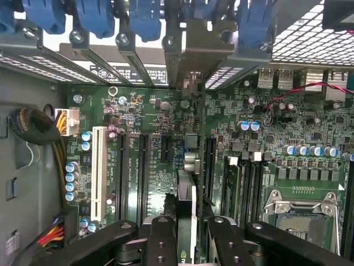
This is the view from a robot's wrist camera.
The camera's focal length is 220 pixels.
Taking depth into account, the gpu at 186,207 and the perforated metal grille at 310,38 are 11.6 centimetres apart.
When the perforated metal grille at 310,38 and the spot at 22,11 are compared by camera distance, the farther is the perforated metal grille at 310,38.
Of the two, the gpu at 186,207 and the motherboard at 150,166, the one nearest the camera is the gpu.
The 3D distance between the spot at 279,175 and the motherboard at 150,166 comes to 12.5 centimetres.
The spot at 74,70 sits 14.5 centimetres from the camera.
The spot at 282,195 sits 21.1 centimetres from the camera.
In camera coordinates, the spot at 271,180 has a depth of 21.0 centimetres.
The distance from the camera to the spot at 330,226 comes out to 21.4 centimetres.
